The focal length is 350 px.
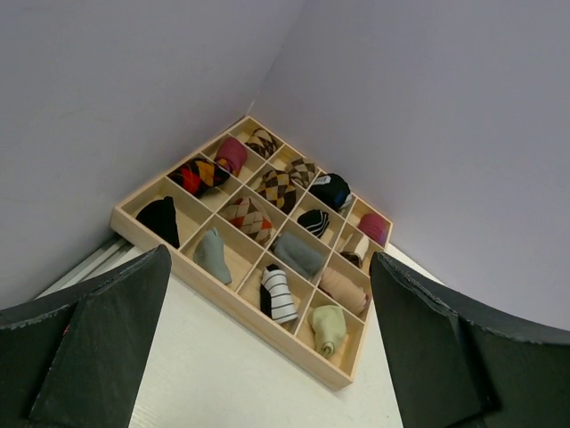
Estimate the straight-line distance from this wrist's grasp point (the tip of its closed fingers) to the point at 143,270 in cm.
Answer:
5.1

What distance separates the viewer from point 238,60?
0.580 meters

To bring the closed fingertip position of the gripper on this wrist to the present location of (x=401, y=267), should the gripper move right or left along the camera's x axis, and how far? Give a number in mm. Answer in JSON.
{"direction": "right", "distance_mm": 47}

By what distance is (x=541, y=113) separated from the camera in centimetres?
61.5

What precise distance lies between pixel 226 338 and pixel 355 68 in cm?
56.7

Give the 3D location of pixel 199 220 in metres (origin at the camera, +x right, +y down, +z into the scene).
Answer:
(-0.147, 0.008, 0.613)

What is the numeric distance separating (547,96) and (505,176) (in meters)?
0.162

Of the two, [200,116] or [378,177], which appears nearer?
[200,116]

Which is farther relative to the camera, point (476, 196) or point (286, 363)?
point (476, 196)

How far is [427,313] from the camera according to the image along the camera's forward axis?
91 mm

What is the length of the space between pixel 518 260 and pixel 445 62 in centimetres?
47.0

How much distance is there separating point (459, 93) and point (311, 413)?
0.615 m

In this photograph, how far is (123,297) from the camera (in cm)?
10.6

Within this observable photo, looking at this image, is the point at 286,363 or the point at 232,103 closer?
the point at 286,363

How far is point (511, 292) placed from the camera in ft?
2.710

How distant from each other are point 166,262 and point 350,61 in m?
0.673

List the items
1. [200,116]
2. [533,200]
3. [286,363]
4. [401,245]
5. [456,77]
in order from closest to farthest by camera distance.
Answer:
[286,363] → [200,116] → [456,77] → [533,200] → [401,245]

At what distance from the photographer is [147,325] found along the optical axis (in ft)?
0.411

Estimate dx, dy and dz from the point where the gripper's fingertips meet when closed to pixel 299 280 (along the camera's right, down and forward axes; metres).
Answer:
(0.034, 0.094, 0.459)

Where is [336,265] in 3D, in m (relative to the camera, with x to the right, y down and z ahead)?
(0.104, 0.096, 0.689)

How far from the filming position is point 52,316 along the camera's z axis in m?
0.076

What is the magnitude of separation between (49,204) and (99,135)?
9.3 cm

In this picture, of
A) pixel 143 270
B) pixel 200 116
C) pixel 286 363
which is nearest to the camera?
pixel 143 270

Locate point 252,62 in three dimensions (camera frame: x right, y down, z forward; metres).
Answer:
(-0.058, -0.287, 0.650)

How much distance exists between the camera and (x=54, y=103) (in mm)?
292

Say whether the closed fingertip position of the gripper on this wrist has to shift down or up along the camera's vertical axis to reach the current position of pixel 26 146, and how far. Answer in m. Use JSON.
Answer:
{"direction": "up", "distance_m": 0.077}

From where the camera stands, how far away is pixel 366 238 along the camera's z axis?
29.82 inches
